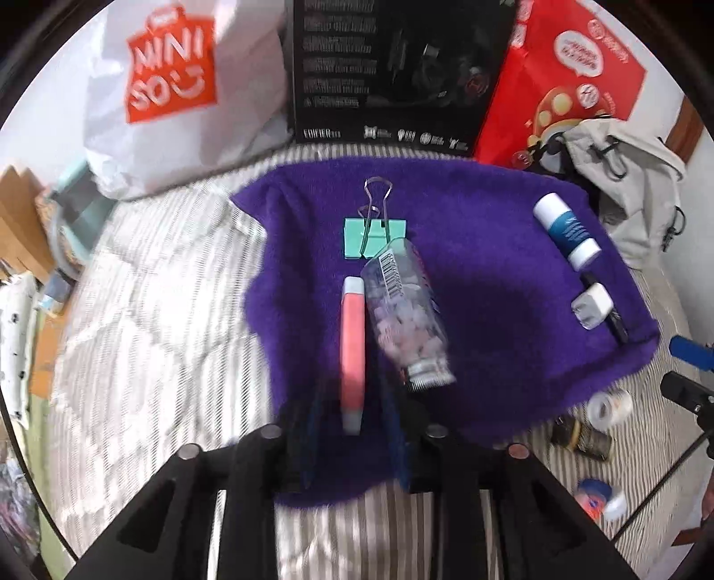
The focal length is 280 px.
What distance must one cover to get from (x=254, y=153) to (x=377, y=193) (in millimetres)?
142

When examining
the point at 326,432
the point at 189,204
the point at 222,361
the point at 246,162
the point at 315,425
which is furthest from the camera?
the point at 246,162

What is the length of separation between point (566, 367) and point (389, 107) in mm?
288

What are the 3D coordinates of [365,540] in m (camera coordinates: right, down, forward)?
(0.007, 0.123, 0.108)

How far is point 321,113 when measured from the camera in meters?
0.230

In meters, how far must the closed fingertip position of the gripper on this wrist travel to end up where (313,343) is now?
0.031

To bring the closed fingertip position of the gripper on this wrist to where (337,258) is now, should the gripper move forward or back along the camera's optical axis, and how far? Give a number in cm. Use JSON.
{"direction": "forward", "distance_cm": 5.2}

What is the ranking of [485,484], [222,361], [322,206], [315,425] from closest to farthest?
[485,484] → [315,425] → [222,361] → [322,206]

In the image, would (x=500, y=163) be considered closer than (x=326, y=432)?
No

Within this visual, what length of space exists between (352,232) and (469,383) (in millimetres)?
120

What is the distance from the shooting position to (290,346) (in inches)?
5.00

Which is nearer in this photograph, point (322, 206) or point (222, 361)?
point (222, 361)

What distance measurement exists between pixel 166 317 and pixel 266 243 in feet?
0.311

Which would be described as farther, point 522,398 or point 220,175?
point 220,175

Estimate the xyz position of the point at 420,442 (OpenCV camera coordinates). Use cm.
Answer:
(2.1, 4.1, 7.5)

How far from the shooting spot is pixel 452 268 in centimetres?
18.6

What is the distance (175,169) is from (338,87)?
17.7cm

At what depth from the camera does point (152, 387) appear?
13.9cm

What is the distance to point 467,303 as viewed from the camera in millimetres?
173

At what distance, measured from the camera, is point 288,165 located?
0.182 m

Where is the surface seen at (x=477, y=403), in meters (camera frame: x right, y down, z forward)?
(0.073, 0.055, 0.141)

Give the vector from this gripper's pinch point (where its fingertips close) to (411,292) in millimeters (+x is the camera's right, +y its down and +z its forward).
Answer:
(29, -43, 3)

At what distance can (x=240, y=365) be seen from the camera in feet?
0.500

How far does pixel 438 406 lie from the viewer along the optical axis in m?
0.140

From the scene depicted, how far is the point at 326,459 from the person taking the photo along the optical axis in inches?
4.88

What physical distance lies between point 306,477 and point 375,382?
0.079 metres

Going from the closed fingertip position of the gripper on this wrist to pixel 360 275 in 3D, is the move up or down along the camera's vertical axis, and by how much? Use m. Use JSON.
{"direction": "up", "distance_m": 0.056}
